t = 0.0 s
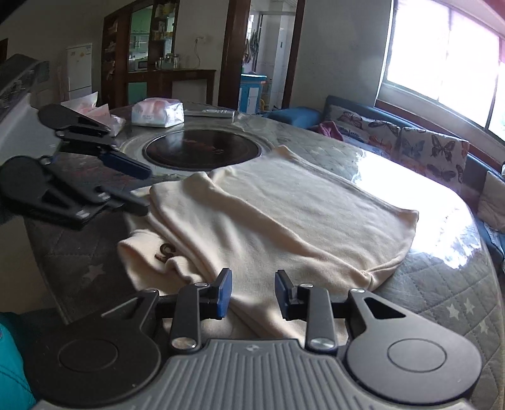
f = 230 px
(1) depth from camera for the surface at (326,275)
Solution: Depth: 0.182 m.
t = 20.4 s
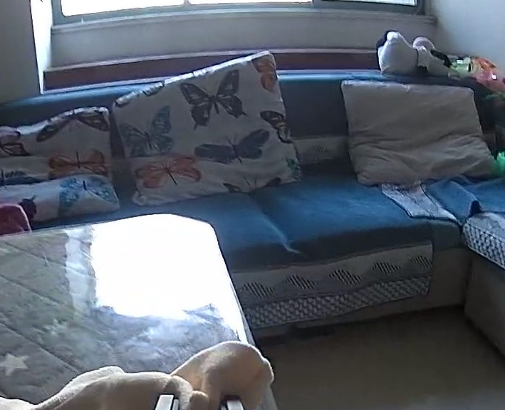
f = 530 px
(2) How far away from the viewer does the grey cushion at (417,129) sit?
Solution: Approximately 1.966 m.
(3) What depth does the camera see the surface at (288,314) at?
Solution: Depth: 1.456 m.
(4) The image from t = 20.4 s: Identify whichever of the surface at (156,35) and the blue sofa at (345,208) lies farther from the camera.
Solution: The surface at (156,35) is further.
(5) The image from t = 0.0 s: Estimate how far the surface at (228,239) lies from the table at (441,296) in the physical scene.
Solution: The distance is about 0.249 m.
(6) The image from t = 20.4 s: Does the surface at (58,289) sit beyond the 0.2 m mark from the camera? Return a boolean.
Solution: True
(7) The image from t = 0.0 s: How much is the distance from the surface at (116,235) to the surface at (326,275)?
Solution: About 0.208 m apart.
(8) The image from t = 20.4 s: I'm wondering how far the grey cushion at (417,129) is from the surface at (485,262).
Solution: Roughly 0.700 m.
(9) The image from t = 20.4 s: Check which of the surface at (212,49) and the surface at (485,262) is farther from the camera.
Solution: Looks like the surface at (212,49).
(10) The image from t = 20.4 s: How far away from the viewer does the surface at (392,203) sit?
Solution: About 1.650 m.
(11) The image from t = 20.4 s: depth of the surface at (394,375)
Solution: It's about 1.350 m away.
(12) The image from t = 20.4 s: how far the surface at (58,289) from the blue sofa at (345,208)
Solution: roughly 1.250 m
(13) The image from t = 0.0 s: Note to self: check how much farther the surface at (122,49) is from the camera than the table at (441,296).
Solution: The surface at (122,49) is farther by 2.484 m.
